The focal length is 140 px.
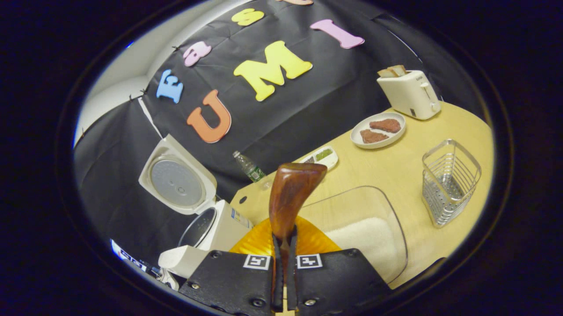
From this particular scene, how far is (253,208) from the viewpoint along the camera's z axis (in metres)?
0.53

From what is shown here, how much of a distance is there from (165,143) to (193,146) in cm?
61.8

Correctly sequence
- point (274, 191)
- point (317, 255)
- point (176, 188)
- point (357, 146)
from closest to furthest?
point (317, 255) < point (274, 191) < point (176, 188) < point (357, 146)

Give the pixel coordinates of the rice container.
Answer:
(369, 228)

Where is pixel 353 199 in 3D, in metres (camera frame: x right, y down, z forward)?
(0.153, 0.094, 0.267)

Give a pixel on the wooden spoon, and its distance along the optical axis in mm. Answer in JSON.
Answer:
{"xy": [290, 193], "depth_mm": 82}

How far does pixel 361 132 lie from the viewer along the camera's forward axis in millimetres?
441

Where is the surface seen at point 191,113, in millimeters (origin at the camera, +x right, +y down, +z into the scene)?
(-577, -344, 701)

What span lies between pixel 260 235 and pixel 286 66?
73.5 cm

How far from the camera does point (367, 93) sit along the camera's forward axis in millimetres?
520

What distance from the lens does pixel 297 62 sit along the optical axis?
0.52 meters

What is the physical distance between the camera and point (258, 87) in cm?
60.9

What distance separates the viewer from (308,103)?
0.61 m

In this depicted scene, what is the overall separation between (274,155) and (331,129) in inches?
13.00

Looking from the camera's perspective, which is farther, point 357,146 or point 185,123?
point 185,123

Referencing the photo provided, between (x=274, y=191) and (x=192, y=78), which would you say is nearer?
(x=274, y=191)

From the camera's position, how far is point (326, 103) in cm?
58.8

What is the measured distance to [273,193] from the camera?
8.7 cm

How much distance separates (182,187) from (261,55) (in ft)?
2.47
